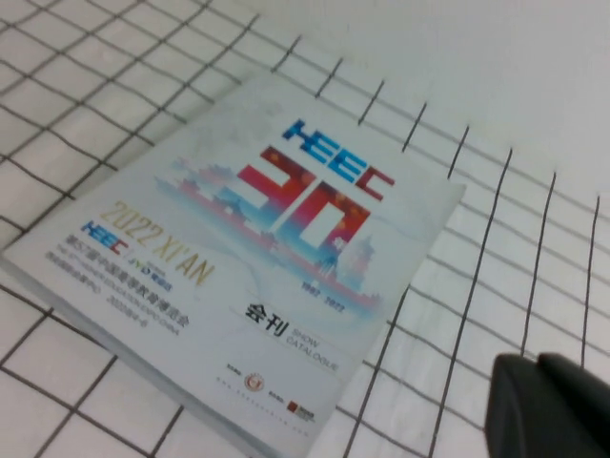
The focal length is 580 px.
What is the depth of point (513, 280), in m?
0.48
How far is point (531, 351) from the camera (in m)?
0.44
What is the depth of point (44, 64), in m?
0.48
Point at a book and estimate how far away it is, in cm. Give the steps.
Position in the image: (258, 259)
Opposite edges: (120, 171), (379, 335)
Size in pixels = sqrt((379 - 120)^2 + (335 - 171)^2) = 307 px
True size: about 21.4 cm
Distance = focal length * true size / size in pixels = 580 * 21.4 / 307 = 40.4 cm
